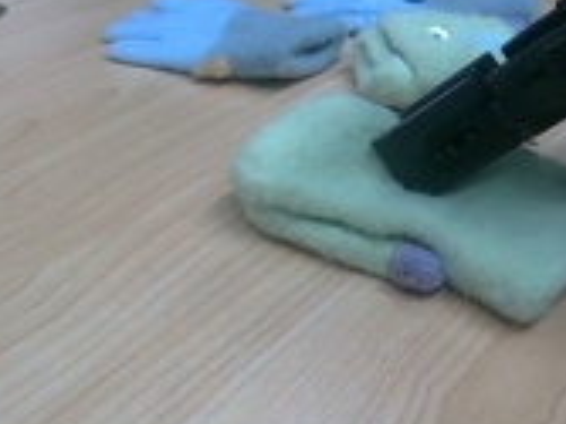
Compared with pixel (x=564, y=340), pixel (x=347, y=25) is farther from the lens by 195mm.
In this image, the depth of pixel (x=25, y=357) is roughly 187mm.
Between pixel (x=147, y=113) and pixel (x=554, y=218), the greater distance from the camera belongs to pixel (x=147, y=113).
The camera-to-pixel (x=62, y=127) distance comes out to 306mm.
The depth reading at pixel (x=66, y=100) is 329mm.
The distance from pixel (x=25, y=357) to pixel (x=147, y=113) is 152mm.
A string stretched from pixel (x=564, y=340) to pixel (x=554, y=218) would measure 35mm.
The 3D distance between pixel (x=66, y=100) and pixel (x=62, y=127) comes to 28mm.
